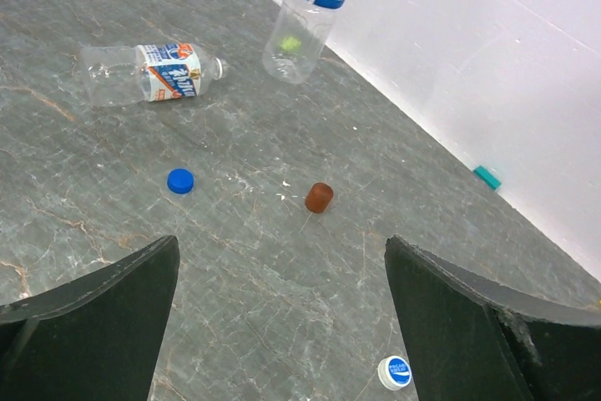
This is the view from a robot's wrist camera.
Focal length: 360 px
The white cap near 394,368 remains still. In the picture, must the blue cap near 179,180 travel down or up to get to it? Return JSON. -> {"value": "down"}
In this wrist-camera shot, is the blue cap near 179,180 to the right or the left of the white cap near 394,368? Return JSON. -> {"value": "left"}
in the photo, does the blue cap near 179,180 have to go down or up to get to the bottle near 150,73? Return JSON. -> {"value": "up"}
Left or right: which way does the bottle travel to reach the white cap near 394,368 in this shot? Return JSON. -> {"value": "right"}
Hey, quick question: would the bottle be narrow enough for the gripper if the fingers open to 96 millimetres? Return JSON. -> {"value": true}
